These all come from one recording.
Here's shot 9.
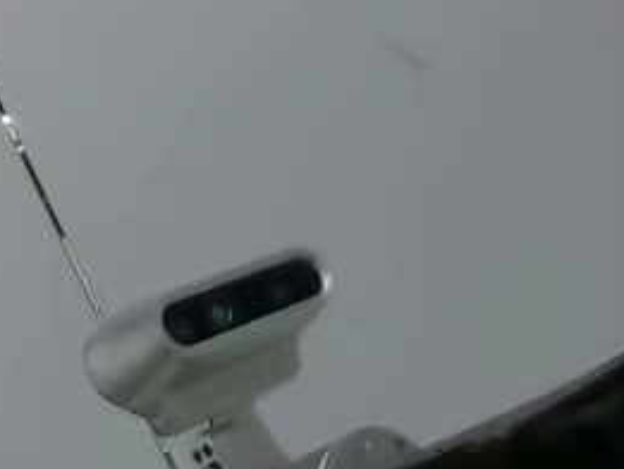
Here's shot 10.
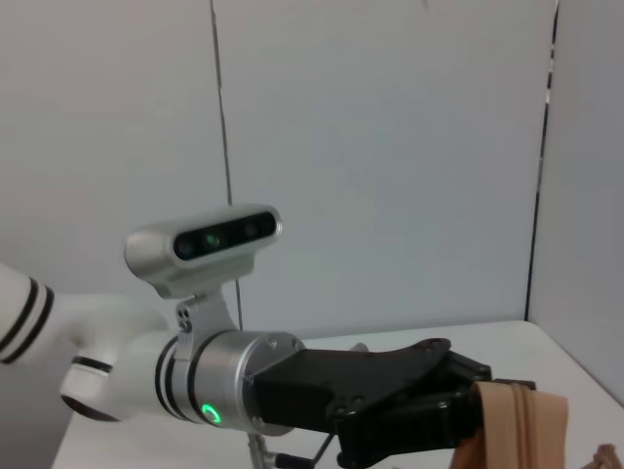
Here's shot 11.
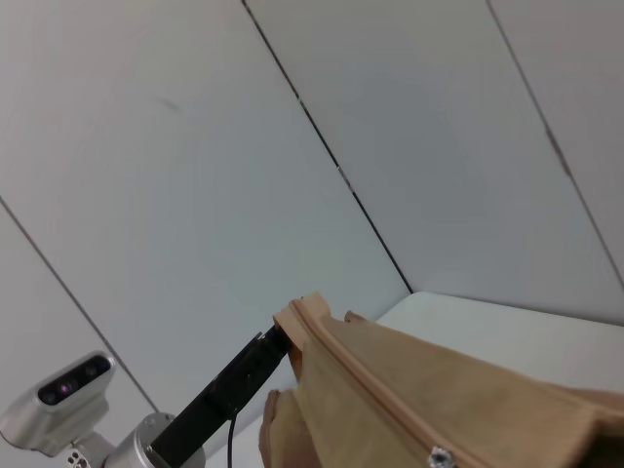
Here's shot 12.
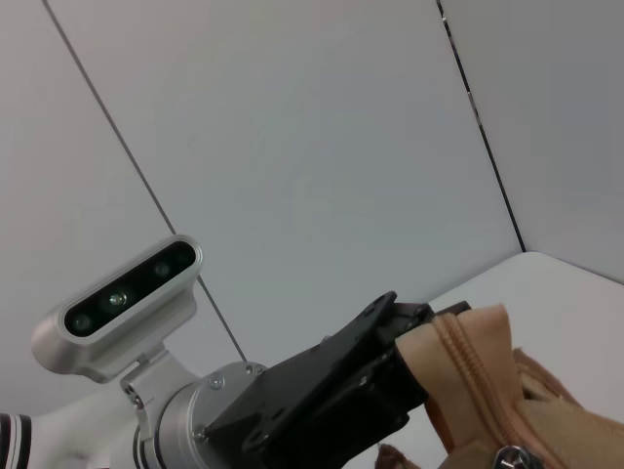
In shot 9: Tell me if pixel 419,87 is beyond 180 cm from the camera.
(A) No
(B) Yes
(A)
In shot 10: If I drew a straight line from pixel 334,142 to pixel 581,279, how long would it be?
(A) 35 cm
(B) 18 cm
(A)
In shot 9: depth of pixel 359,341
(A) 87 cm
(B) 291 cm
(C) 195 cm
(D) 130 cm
(A)
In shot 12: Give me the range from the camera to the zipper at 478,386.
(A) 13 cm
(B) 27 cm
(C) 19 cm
(C)
